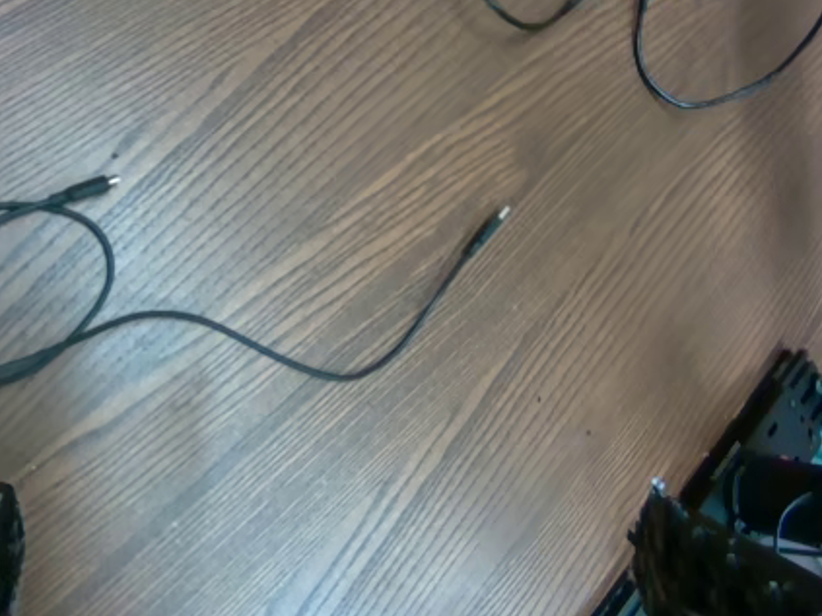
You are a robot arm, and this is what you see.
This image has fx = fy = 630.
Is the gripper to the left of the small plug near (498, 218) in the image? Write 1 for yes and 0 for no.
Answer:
1
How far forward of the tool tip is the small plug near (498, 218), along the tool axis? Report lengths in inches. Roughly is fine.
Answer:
15 inches
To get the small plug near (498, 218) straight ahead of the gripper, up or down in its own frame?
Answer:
down
